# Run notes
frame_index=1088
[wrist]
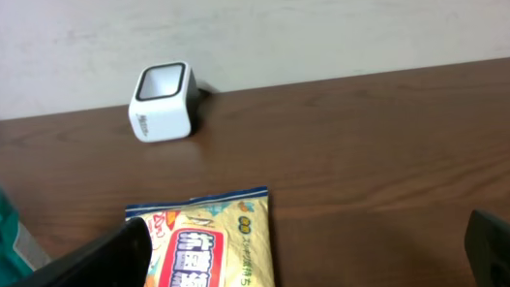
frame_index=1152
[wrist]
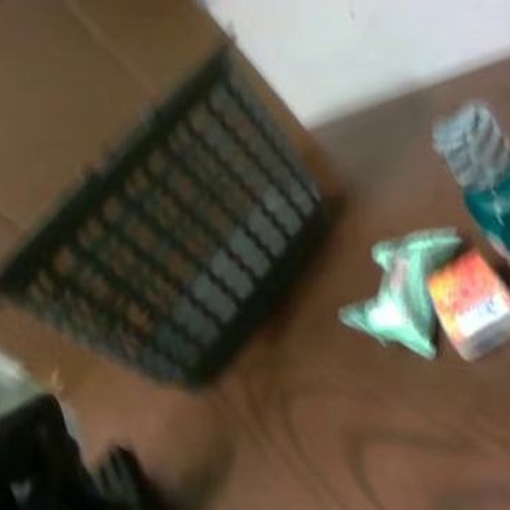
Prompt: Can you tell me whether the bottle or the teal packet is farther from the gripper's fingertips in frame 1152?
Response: the teal packet

